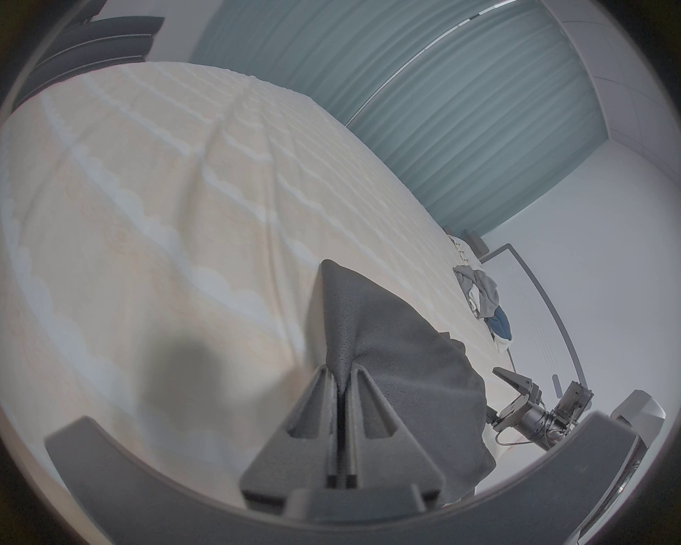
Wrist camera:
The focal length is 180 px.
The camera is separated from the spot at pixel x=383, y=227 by 33 centimeters.
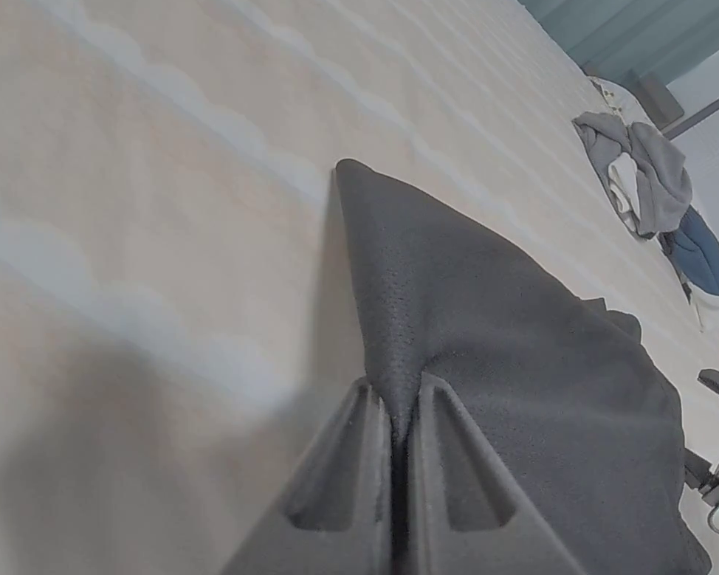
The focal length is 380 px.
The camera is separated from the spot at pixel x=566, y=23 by 118 centimeters.
